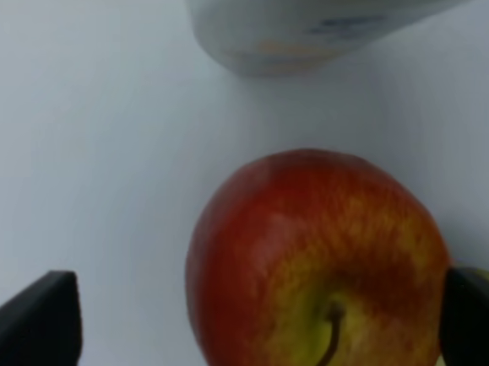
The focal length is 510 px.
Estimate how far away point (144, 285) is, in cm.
19.5
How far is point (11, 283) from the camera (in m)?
0.19
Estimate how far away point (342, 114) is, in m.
0.20
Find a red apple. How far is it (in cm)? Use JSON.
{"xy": [314, 257], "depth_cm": 12.6}
